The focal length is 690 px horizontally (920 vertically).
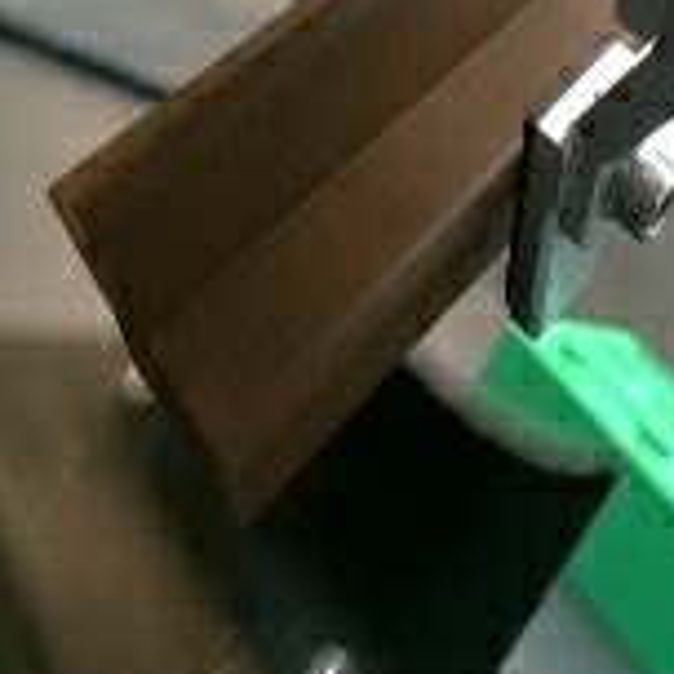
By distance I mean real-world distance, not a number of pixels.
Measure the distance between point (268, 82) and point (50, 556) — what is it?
0.08 meters

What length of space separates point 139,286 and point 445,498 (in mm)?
82

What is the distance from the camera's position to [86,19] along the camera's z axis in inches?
13.48

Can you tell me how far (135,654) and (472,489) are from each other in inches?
2.88

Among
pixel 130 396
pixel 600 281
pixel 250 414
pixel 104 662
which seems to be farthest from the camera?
pixel 600 281

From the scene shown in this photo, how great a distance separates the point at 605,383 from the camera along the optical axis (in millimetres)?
312

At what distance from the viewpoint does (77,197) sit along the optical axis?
3.96 inches

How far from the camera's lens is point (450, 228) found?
0.367ft

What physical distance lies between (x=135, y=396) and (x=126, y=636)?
5.8 cm

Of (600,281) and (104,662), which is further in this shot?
(600,281)

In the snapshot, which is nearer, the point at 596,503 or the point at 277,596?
the point at 596,503

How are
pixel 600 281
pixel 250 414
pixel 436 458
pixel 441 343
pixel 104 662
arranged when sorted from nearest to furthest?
pixel 250 414, pixel 104 662, pixel 436 458, pixel 441 343, pixel 600 281

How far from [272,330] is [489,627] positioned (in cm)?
7.8

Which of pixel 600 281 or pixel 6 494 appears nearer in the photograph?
pixel 6 494

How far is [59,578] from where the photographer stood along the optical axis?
0.14 m

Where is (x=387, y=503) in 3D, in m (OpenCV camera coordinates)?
(0.013, 0.030, 0.167)

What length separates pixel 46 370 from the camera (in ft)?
0.57

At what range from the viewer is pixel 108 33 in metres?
0.35

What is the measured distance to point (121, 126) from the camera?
331 mm

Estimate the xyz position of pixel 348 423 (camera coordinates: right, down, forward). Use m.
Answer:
(0.003, 0.016, 0.174)

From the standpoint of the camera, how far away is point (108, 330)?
21.2cm

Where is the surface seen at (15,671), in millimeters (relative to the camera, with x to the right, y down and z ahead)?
(-54, 42, 123)

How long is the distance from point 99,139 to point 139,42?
0.267ft
